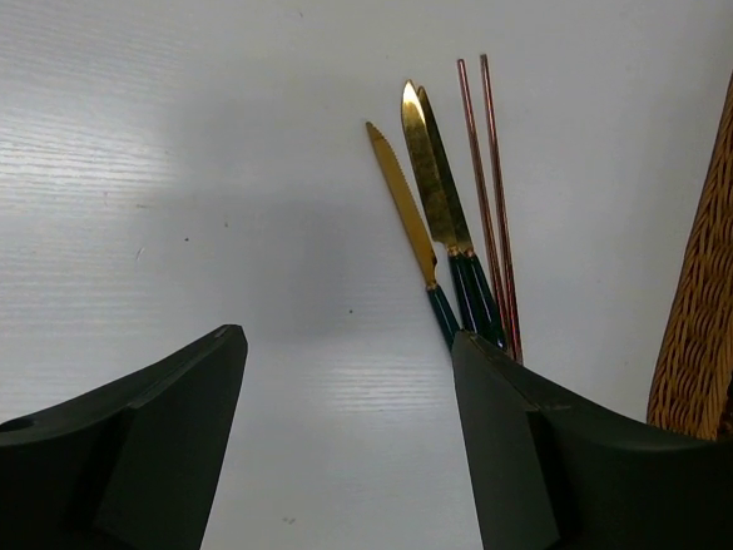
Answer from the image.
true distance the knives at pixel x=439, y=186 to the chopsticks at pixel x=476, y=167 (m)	0.032
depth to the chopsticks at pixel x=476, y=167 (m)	0.333
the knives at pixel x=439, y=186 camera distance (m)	0.324
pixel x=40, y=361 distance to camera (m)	0.270
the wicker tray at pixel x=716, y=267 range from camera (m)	0.390
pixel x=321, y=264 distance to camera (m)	0.312
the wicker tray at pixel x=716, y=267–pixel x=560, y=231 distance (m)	0.138
